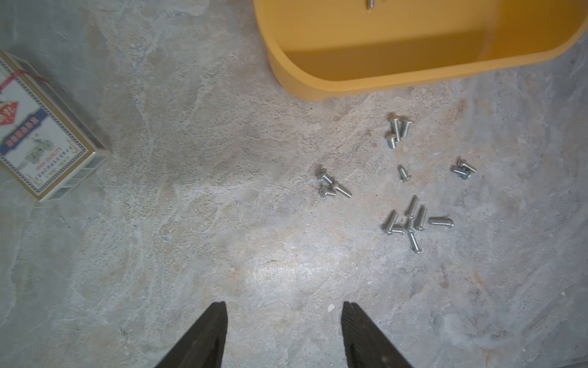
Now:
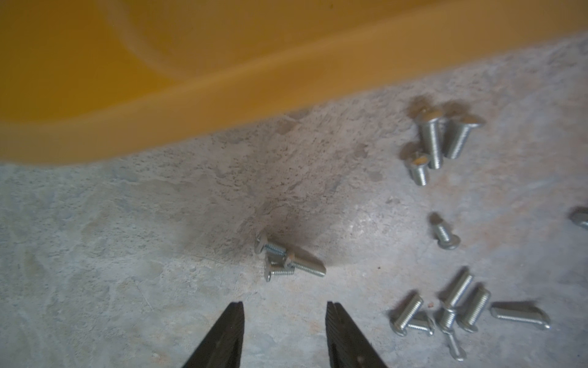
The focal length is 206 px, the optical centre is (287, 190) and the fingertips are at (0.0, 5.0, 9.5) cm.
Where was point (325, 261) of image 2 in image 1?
[351, 190]
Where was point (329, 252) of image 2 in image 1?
[352, 185]
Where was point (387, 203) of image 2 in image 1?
[379, 158]
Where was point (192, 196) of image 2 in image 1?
[287, 148]
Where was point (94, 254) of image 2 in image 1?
[216, 183]
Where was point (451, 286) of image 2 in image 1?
[410, 206]
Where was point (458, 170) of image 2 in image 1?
[406, 145]
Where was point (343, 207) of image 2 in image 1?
[360, 160]
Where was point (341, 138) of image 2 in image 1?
[360, 126]
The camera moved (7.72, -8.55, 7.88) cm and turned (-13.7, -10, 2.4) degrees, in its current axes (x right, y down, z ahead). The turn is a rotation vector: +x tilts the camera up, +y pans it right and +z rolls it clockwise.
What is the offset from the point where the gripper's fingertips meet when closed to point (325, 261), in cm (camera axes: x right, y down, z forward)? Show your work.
In image 1: (351, 190)
Lens distortion: small
Corrected for the turn = (351, 190) rotated by (13.7, 10, -2.4) degrees = (395, 134)
Disparity in y = 134 - 261 = -127 px
Pixels from centre = 134 - 190 = -56 px
Depth = (focal length * move down - pixels from centre * move ahead) / disparity = (206 * (-8.55) - (-56) * 7.88) / (-127) = (-1761.3 - (-441.28)) / (-127) = -1320.02 / (-127) = 10.4 cm
Right of the camera ~ 1.9 cm
Down from the camera ~ 3.3 cm
From the fingertips = (right, down, depth) - fingertips = (1.9, 3.3, 10.4) - (0.0, 5.0, 9.5) = (1.9, -1.7, 0.9) cm
Between the fingers? no
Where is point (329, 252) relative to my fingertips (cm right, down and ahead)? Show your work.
In image 1: (352, 185)
Lens distortion: small
Corrected for the turn = (352, 185) rotated by (13.7, 10, -2.4) degrees = (397, 128)
Disparity in y = 128 - 252 = -124 px
Pixels from centre = 128 - 190 = -62 px
Depth = (focal length * move down - pixels from centre * move ahead) / disparity = (206 * (-8.55) - (-62) * 7.88) / (-124) = (-1761.3 - (-488.56)) / (-124) = -1272.74 / (-124) = 10.3 cm
Right of the camera ~ 2.1 cm
Down from the camera ~ 2.9 cm
From the fingertips = (right, down, depth) - fingertips = (2.1, 2.9, 10.3) - (0.0, 5.0, 9.5) = (2.1, -2.1, 0.8) cm
Between the fingers? no
